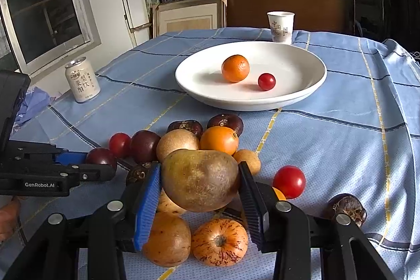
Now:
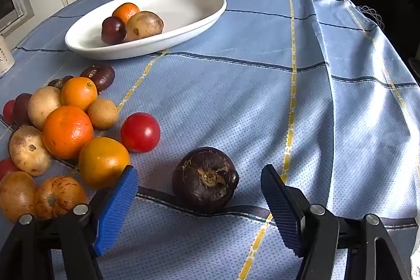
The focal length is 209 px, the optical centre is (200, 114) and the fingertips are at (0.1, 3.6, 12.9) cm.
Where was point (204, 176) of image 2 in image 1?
[347, 214]
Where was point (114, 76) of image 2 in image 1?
[243, 127]
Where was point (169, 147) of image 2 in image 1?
[308, 194]
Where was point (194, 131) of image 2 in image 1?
[324, 181]
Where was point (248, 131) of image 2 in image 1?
[360, 181]
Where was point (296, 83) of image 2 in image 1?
[386, 141]
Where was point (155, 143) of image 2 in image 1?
[302, 191]
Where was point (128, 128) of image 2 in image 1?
[282, 178]
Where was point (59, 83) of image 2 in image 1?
[184, 126]
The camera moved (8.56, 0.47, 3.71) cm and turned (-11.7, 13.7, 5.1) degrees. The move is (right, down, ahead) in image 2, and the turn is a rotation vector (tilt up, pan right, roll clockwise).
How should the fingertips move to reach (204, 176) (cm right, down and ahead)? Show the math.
In image 1: (347, 214)
Lens distortion: too large to triangulate
Depth by eye ~ 11.7 cm
Right of the camera = (x - centre x) * depth / focal length = (204 - 200) * 11.7 / 209 = 0.2 cm
Down from the camera = (y - centre y) * depth / focal length = (176 - 114) * 11.7 / 209 = 3.5 cm
From the fingertips = (right, down, depth) - fingertips = (0.2, 3.5, 11.7) - (0.1, 3.6, 12.9) = (0.1, -0.1, -1.2) cm
Would closing now pinch that exact spot? yes
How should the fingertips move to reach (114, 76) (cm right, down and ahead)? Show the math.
In image 1: (243, 127)
Lens distortion: too large to triangulate
Depth by eye ~ 21.4 cm
Right of the camera ~ -9.5 cm
Down from the camera ~ -4.2 cm
From the fingertips = (right, down, depth) - fingertips = (-9.5, -4.2, 21.4) - (0.1, 3.6, 12.9) = (-9.6, -7.8, 8.5) cm
Would closing now pinch that exact spot? no
